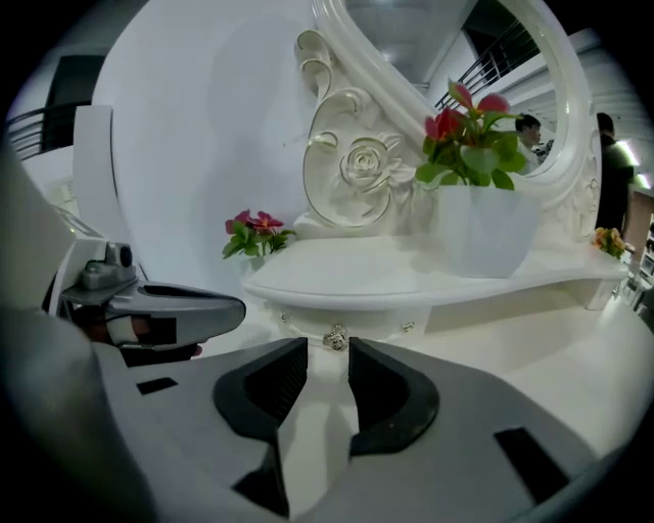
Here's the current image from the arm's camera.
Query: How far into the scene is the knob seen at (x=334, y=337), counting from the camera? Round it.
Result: approximately 5 inches
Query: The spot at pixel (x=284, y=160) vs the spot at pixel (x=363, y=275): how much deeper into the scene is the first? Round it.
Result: approximately 4 inches
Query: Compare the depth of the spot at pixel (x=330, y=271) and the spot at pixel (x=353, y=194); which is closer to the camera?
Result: the spot at pixel (x=330, y=271)
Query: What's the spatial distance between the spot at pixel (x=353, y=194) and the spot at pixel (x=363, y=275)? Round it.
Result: approximately 5 inches
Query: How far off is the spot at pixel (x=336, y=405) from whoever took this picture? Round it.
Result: approximately 4 inches
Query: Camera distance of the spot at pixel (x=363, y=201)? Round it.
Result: approximately 8 inches
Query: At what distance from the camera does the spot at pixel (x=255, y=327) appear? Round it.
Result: approximately 8 inches
